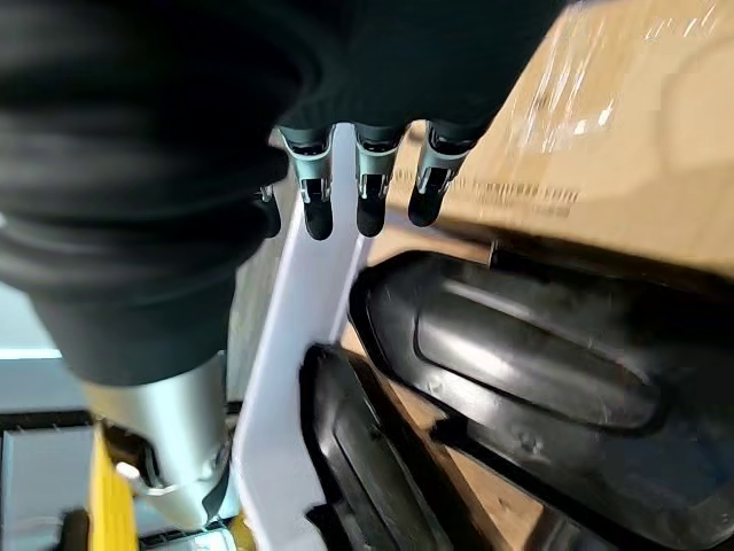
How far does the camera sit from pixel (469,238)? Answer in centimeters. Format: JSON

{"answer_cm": 33.3}

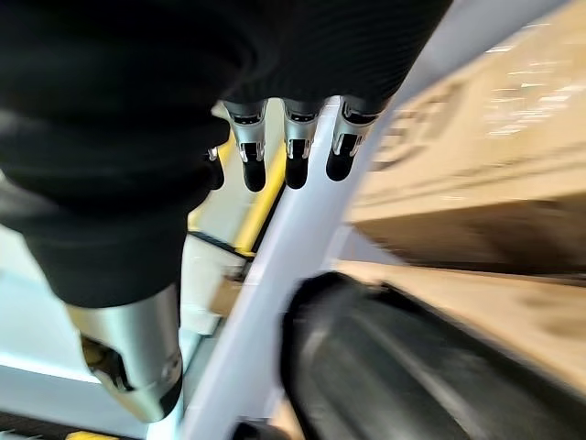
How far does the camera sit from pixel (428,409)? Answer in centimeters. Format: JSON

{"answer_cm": 15.1}

